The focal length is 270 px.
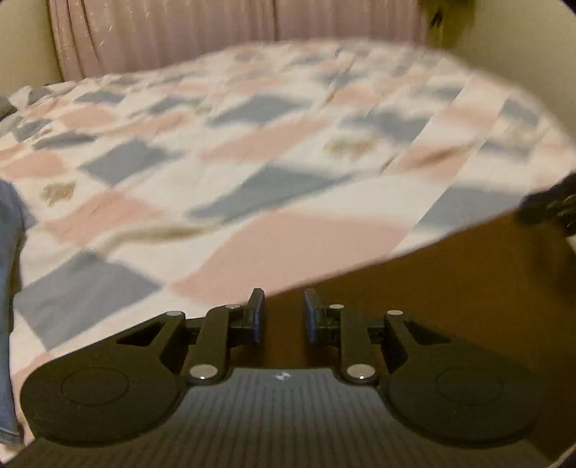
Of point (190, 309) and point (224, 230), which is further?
point (224, 230)

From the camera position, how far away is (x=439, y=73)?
62.0 centimetres

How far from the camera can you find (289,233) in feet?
0.819

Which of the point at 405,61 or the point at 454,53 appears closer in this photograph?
the point at 405,61

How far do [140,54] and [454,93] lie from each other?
5.582 ft

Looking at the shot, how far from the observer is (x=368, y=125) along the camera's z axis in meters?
0.412

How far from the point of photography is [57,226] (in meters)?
0.277

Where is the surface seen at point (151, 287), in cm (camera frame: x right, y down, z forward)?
(-11.9, 5.2, 21.6)

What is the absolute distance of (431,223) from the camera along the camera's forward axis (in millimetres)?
242

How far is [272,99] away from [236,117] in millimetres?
93

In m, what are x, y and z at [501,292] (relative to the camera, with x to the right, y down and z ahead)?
(0.188, 0.055, 0.169)

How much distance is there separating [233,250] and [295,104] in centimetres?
35.6

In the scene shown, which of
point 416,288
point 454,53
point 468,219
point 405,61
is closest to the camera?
point 416,288

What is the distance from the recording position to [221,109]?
506mm

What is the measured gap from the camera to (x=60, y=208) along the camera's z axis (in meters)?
0.300

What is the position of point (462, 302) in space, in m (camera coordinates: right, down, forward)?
(0.138, 0.057, 0.168)

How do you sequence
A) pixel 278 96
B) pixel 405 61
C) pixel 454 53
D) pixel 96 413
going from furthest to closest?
pixel 454 53, pixel 405 61, pixel 278 96, pixel 96 413

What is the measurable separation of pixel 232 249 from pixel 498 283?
249 mm

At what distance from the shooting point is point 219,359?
0.065 meters

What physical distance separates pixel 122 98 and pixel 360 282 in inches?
31.39

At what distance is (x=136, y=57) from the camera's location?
1252mm

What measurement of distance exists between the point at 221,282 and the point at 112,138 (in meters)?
0.432

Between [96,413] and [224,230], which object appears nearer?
[96,413]
